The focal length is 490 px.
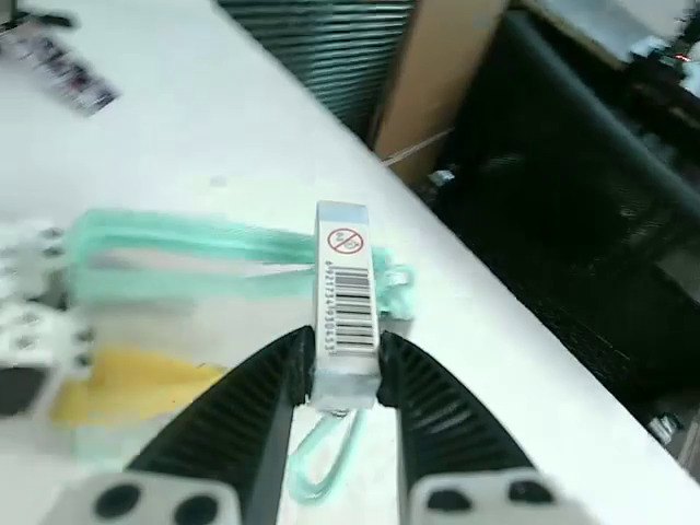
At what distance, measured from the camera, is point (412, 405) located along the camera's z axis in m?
0.10

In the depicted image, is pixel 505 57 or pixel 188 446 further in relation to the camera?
pixel 505 57

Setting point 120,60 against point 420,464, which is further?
point 120,60

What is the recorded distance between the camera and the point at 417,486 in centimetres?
7.9

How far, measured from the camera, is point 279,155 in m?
0.56

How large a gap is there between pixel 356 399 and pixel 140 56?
0.58m

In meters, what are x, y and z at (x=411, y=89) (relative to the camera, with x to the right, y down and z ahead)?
(0.139, -0.482, 1.370)

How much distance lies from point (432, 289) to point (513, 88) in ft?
0.89

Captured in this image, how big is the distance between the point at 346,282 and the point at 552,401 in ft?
1.37

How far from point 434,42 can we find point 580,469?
1119 mm

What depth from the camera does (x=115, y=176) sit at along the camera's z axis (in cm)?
45.2

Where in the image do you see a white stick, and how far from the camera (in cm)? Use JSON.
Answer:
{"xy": [347, 291], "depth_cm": 14.9}

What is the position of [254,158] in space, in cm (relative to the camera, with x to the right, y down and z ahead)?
(-11.8, -11.5, 54.3)

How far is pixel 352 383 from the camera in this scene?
0.433 feet

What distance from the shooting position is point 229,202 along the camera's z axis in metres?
0.49

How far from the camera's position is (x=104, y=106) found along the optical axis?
501 mm

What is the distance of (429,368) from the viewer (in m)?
0.12

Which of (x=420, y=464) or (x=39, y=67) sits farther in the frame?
(x=39, y=67)
